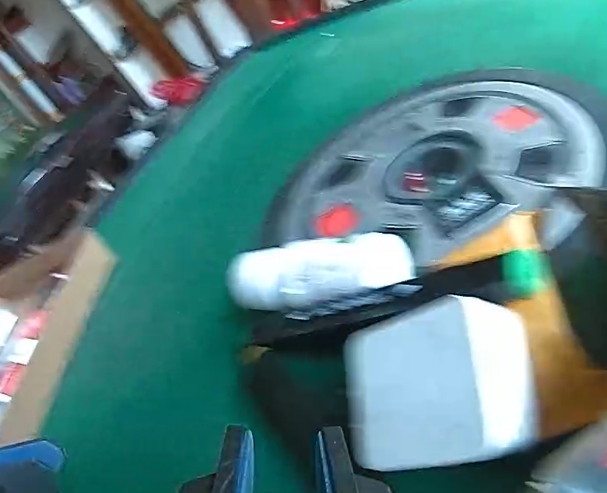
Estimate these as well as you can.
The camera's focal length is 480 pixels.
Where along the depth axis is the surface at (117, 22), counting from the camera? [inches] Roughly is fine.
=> 108 inches
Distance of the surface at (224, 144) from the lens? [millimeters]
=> 477 millimeters
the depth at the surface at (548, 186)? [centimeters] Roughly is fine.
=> 20 centimeters
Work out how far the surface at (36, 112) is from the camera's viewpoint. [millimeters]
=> 2991 millimeters
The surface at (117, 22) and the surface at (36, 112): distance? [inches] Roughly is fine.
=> 35 inches
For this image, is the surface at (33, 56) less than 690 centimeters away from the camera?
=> yes
